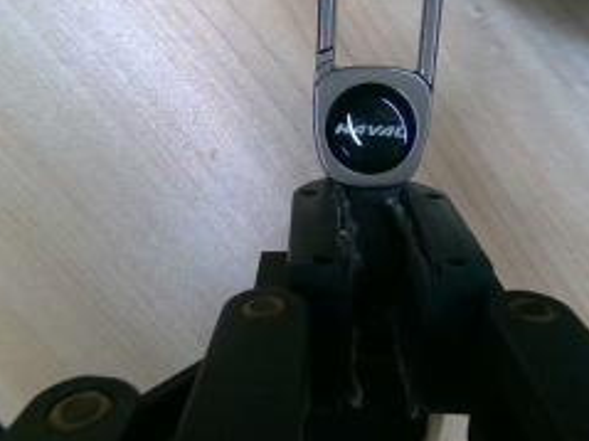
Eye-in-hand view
- measured depth of the round dark emblem @ [375, 126]: 8.1 cm
- front-most of the spot at pixel [587, 395], the spot at pixel [306, 114]: the spot at pixel [587, 395]
- line length the round dark emblem @ [375, 126] to the spot at pixel [587, 395]: 4.6 cm
- camera-to-spot at pixel [43, 70] distance: 13.6 cm
- 3D dist the spot at pixel [454, 45] to the spot at pixel [11, 75]: 11.0 cm
- distance camera to the spot at pixel [11, 75]: 13.7 cm
- the spot at pixel [454, 45] depth value: 12.4 cm
